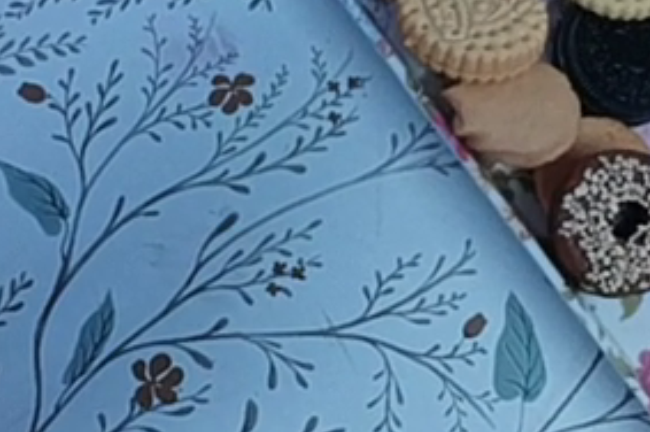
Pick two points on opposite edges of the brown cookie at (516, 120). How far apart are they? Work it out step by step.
Actual span ≈ 2.8 cm
Opposite edges: (506, 81), (530, 170)
Apparent span = √((530 - 506)² + (170 - 81)²) = 92 px
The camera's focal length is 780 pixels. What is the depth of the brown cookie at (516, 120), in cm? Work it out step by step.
Depth = focal length × actual span / apparent span = 780 × 2.8 / 92 = 23.7 cm
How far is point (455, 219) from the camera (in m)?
0.239
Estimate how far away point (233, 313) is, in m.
0.218
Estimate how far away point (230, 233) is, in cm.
22.6
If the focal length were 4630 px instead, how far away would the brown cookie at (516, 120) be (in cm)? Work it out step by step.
Depth = focal length × actual span / apparent span = 4630 × 2.8 / 92 = 140.9 cm
